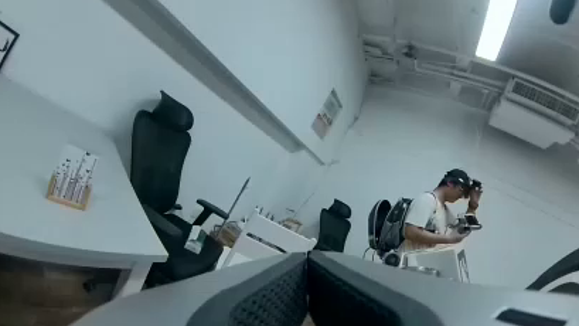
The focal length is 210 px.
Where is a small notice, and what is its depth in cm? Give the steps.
Position in the image: (327, 111)
Edge pixels: (316, 134), (338, 97)
Size in pixels = √((338 − 316)² + (134 − 97)²) = 43 px
Physical size ≈ 52.3 cm
Distance from the camera = focal length × physical size / size in pixels = 210 × 52.3 / 43 = 255.4 cm
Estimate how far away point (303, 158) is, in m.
2.600
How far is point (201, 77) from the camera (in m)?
1.308
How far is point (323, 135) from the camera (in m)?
2.565
